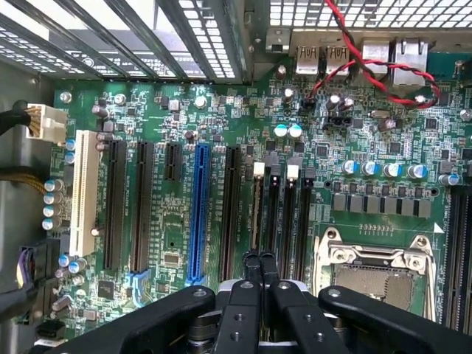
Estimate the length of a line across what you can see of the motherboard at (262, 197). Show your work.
Actual size ≈ 27.6 cm
Endpoints: (50, 204), (463, 191)
Apparent size = √((463 - 50)² + (204 - 191)²) = 413 px
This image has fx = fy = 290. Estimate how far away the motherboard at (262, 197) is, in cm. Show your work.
Distance from the camera = focal length × actual size / apparent size = 290 × 27.6 / 413 = 19.4 cm
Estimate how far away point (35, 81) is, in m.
0.203
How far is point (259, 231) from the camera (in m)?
0.195
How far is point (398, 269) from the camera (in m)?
0.185
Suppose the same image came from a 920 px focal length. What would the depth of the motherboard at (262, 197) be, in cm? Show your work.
Distance from the camera = focal length × actual size / apparent size = 920 × 27.6 / 413 = 61.5 cm
